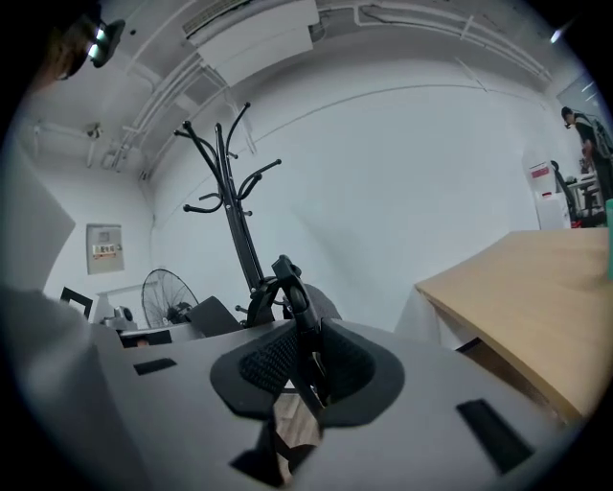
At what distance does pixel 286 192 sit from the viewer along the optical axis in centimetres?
93.4

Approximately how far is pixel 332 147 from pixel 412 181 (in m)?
0.575

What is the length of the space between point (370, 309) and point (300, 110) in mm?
1548

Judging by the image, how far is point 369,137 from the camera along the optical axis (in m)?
0.821

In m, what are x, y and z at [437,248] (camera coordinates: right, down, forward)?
(0.815, 0.019, 0.751)

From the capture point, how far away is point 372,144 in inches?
32.28

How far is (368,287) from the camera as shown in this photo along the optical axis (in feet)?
2.773

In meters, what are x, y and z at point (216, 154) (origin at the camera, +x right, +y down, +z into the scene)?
(-0.324, -0.319, 0.408)

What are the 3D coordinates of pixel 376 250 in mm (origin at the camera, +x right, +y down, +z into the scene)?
(409, 29, 834)

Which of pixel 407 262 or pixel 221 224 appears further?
pixel 221 224

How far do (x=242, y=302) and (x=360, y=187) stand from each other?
1.163 metres

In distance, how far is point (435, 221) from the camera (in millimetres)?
751

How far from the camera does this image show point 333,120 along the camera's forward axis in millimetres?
861

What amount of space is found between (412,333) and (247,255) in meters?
1.116

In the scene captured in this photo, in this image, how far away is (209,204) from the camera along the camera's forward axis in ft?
3.470

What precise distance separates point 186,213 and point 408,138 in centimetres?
194.7

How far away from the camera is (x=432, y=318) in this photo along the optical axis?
0.739 metres

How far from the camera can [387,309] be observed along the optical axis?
2.698 ft

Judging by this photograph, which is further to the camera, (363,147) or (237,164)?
(237,164)

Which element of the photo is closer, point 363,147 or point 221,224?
point 363,147

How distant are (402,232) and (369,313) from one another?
549 mm
